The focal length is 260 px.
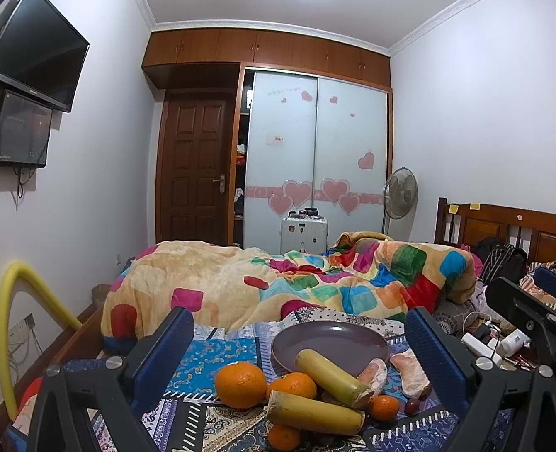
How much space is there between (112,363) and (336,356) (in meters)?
0.38

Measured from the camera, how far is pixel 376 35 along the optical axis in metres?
1.94

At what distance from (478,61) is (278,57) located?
1.77 meters

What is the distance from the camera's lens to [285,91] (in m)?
2.18

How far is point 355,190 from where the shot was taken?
2.35m

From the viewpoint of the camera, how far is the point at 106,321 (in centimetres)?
59.7

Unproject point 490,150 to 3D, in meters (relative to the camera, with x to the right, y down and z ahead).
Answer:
(1.324, -0.503, 1.138)

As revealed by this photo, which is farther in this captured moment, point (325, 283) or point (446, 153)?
point (446, 153)

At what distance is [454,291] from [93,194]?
2150 mm

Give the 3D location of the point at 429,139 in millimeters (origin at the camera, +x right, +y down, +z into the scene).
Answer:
(1241, -740, 1766)

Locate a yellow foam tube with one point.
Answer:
[3,321]

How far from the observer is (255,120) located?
2.19 m

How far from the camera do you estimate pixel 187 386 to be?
0.960 feet

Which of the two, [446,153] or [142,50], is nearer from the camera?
[446,153]

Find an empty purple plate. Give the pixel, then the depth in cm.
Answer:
(329, 342), 42.2 cm

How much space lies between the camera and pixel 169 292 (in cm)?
68.3

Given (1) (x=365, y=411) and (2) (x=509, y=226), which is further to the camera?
(2) (x=509, y=226)

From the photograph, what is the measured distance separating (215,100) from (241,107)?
28.19 inches

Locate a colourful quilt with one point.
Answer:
(299, 284)

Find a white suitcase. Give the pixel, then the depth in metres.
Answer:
(302,234), 1.953 metres

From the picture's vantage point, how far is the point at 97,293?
1.42 meters
